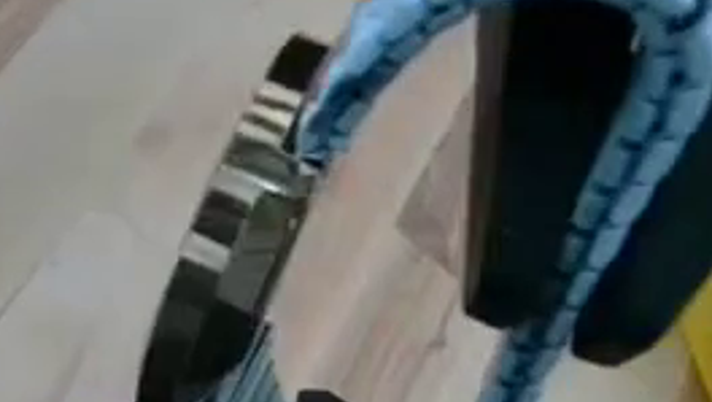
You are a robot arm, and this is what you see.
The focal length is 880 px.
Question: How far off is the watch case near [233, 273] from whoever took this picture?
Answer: 3.3 in

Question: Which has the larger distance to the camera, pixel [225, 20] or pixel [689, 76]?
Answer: pixel [225, 20]

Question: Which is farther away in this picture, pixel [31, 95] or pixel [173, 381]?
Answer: pixel [31, 95]

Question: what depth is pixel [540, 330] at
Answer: 3.1 in

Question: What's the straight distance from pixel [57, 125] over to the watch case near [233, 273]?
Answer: 7.4 in

